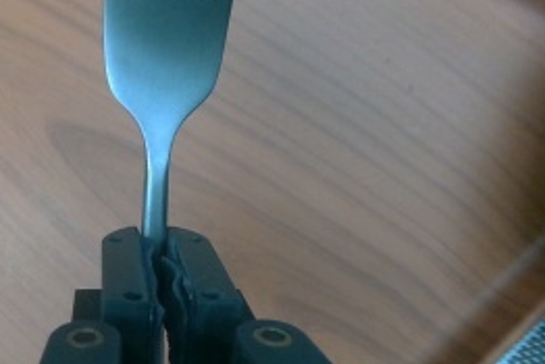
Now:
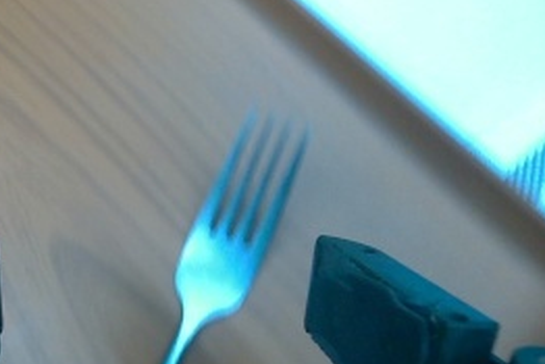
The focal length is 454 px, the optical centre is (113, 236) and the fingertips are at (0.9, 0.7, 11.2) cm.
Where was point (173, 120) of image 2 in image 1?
out of view
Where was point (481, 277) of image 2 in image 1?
[468, 27]
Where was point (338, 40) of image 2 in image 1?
out of view
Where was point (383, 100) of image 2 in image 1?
out of view
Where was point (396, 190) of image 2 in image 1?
out of view
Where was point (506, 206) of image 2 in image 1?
out of view
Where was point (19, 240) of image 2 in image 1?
[18, 136]
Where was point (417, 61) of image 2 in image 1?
out of view
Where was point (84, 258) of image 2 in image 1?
[82, 134]
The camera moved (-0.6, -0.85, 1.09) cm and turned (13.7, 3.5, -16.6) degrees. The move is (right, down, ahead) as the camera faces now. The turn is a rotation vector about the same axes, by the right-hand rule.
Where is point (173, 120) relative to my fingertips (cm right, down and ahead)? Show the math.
Same point in image 1: out of view, so can't triangulate
Estimated depth: about 16.4 cm
Right of the camera = (x - centre x) * depth / focal length = (173 - 113) * 16.4 / 454 = 2.2 cm
Down from the camera = (y - centre y) * depth / focal length = (120 - 236) * 16.4 / 454 = -4.2 cm
From the fingertips = (right, down, depth) - fingertips = (2.2, -4.2, 16.4) - (0.9, 0.7, 11.2) = (1.3, -4.9, 5.2) cm
Would closing now pinch that exact spot? no
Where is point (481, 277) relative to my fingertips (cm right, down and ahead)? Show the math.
Same point in image 1: (468, 27)
Lens distortion: small
Without the rotation = (468, 27) rotated by (-13.7, -3.5, 16.6) degrees = (435, 246)
Shift in x = 435 - 481 = -46 px
Pixels from centre = 435 - 113 = 322 px
Depth = (focal length * move right - pixels from centre * move ahead) / shift = (454 * (-0.6) - 322 * 1.09) / (-46) = (-272.4 - 350.98) / (-46) = -623.38 / (-46) = 13.6 cm
Right of the camera: about 11.2 cm
Down from the camera: about 1.2 cm
From the fingertips = (right, down, depth) - fingertips = (11.2, 1.2, 13.6) - (0.9, 0.7, 11.2) = (10.3, 0.5, 2.4) cm
Would closing now pinch that exact spot? no
